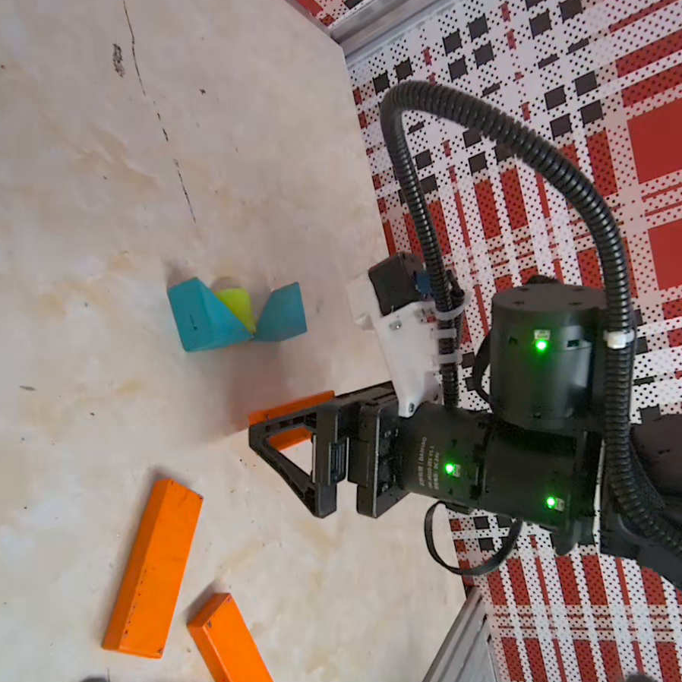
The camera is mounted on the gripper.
Question: Give me the width of the orange block @ (138,630), please. Use m.
Answer: 0.031 m

Question: Please tell me the depth of the orange block @ (138,630) as seen from the camera. Use m.
Answer: 0.268 m

